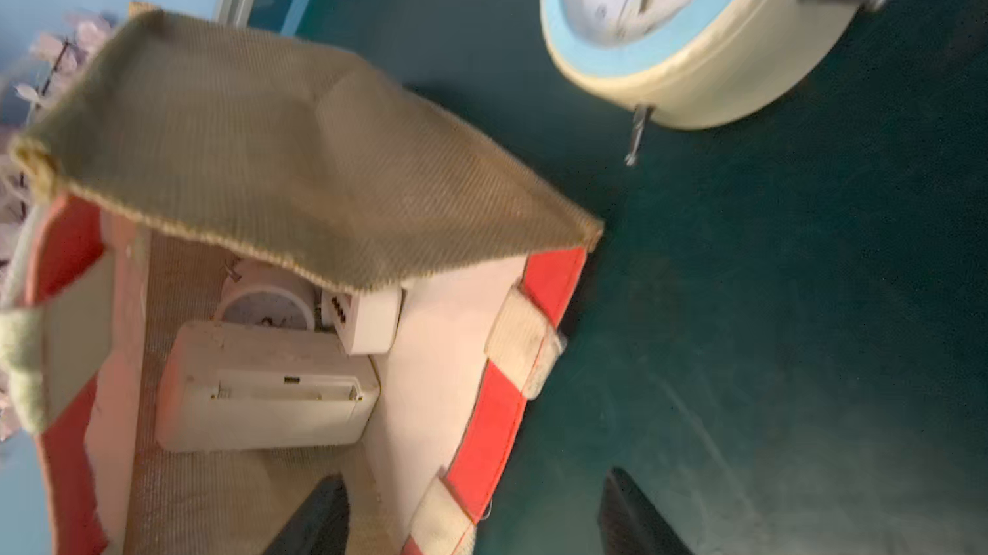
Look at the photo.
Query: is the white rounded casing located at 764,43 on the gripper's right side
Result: Yes.
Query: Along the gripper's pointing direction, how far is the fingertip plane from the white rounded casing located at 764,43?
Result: 2.9 inches.
